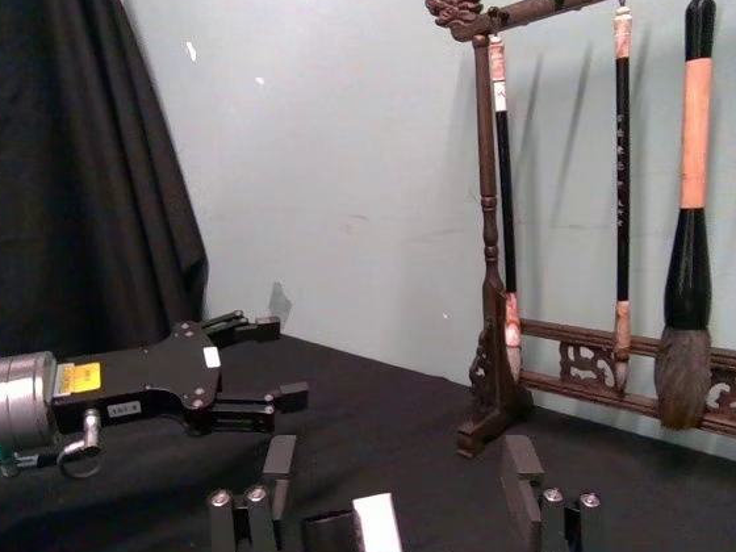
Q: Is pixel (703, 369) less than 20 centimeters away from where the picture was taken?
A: no
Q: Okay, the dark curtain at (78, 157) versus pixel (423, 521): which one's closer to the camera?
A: pixel (423, 521)
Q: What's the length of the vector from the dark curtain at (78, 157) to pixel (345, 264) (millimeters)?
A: roughly 532 millimeters
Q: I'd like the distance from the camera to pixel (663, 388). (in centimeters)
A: roughly 31.6 centimeters
